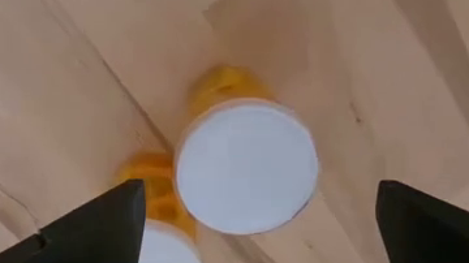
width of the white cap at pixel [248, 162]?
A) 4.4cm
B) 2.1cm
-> A
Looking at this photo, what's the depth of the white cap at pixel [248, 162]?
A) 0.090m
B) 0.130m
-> B
